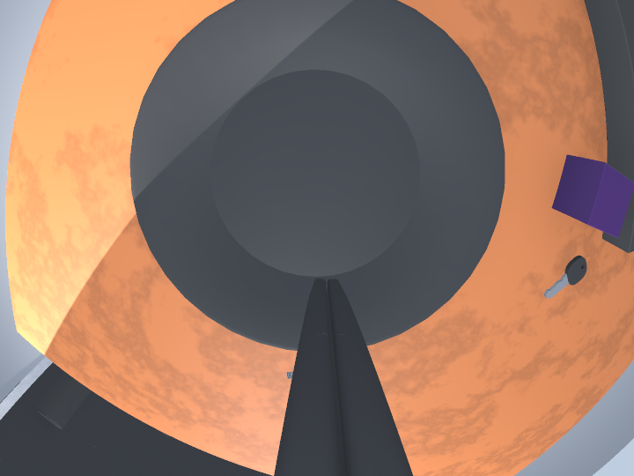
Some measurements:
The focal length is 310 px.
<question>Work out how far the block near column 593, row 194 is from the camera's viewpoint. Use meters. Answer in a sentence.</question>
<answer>The block near column 593, row 194 sits 0.115 meters from the camera.</answer>
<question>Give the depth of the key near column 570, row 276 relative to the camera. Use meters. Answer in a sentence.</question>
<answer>In this image, the depth of the key near column 570, row 276 is roughly 0.162 meters.</answer>
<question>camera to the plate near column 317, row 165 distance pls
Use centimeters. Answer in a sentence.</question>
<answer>The plate near column 317, row 165 appears at a camera distance of 14.8 centimeters.</answer>
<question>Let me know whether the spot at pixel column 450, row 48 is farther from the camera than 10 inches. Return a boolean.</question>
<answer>False</answer>
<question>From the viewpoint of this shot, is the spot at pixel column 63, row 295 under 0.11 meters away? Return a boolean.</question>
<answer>False</answer>
